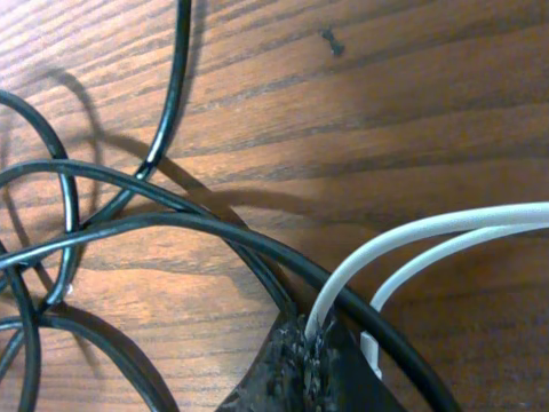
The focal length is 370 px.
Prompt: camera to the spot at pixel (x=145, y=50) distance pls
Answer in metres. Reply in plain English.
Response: The picture puts the spot at pixel (x=145, y=50) at a depth of 0.132 metres.

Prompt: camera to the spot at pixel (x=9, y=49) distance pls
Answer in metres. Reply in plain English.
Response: The picture puts the spot at pixel (x=9, y=49) at a depth of 0.167 metres.

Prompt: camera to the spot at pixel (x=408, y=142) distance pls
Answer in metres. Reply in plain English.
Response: The picture puts the spot at pixel (x=408, y=142) at a depth of 0.092 metres.

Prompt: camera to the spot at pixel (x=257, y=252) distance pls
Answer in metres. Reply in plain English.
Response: The picture puts the spot at pixel (x=257, y=252) at a depth of 0.101 metres.

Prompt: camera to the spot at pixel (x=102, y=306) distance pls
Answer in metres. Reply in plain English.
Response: The picture puts the spot at pixel (x=102, y=306) at a depth of 0.135 metres.

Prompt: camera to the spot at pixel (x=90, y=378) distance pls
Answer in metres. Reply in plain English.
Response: The picture puts the spot at pixel (x=90, y=378) at a depth of 0.136 metres.

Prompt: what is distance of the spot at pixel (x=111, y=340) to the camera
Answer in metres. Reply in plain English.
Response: The z-distance from the camera to the spot at pixel (x=111, y=340) is 0.132 metres.

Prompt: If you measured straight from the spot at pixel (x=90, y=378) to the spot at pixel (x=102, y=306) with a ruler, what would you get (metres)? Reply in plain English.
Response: The direct distance between the spot at pixel (x=90, y=378) and the spot at pixel (x=102, y=306) works out to 0.026 metres.

